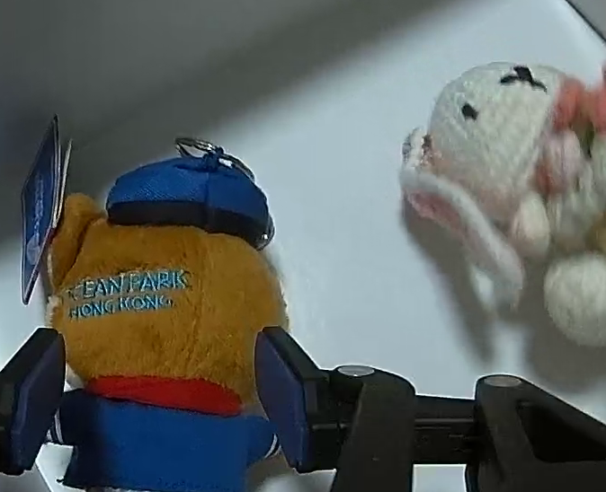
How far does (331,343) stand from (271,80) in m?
0.105

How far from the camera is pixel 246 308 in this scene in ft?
0.591

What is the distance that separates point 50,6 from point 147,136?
0.080 metres

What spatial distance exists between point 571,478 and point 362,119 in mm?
200

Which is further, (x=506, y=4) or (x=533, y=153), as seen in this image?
(x=506, y=4)

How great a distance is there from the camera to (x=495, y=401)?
10.0cm

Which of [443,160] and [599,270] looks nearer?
[599,270]

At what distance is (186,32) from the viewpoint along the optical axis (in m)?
0.225

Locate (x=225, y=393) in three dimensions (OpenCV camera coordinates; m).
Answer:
(-0.019, 0.038, 0.170)

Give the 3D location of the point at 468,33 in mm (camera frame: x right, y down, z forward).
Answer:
(74, -88, 272)

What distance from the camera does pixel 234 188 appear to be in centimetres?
19.2

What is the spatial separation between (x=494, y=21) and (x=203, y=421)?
0.209 meters

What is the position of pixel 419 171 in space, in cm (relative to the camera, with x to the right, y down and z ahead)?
(3.7, -2.3, 20.7)

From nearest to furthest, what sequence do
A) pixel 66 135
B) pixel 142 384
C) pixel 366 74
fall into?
pixel 142 384
pixel 66 135
pixel 366 74

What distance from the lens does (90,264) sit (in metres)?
0.179

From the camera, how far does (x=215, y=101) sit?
0.255 meters

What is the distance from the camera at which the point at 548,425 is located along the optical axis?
0.094 metres

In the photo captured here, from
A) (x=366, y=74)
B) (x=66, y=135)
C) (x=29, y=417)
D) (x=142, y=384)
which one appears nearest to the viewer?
(x=29, y=417)

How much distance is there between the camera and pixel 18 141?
21.8cm

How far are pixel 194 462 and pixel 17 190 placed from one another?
0.443 ft

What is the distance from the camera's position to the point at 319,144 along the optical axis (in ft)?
0.828

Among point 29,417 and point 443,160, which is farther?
point 443,160

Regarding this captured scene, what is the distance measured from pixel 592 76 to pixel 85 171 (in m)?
0.216
